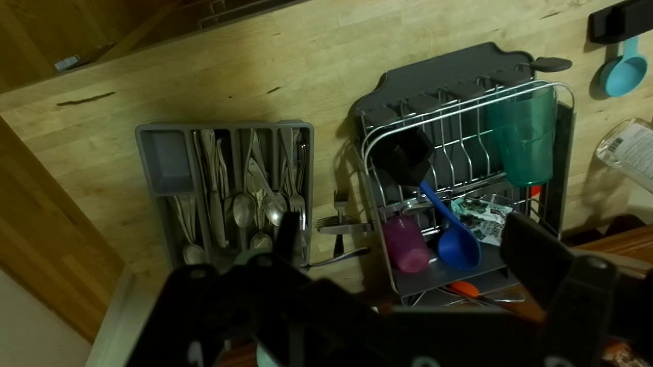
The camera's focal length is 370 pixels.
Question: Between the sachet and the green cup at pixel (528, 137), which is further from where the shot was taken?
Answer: The sachet

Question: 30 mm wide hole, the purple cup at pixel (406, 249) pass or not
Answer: No

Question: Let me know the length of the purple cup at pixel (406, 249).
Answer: ~107 mm

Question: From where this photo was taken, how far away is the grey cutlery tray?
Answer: ~599 mm

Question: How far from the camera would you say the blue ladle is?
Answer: ~681 mm

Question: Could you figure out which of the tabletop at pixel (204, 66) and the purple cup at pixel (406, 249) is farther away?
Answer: The purple cup

